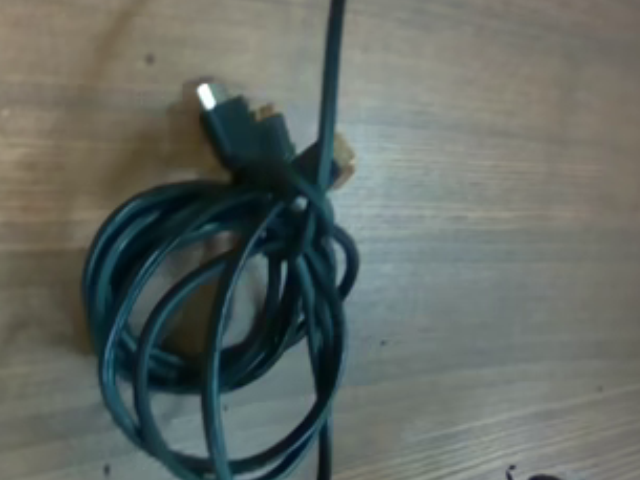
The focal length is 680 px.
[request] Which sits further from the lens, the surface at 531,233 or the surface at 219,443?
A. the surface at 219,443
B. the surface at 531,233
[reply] B.
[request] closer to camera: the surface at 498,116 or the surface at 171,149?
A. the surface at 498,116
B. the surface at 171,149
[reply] B.
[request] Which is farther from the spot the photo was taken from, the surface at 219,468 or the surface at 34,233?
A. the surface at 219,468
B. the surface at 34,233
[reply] B.
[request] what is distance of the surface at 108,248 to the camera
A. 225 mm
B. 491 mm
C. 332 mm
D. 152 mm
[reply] A.
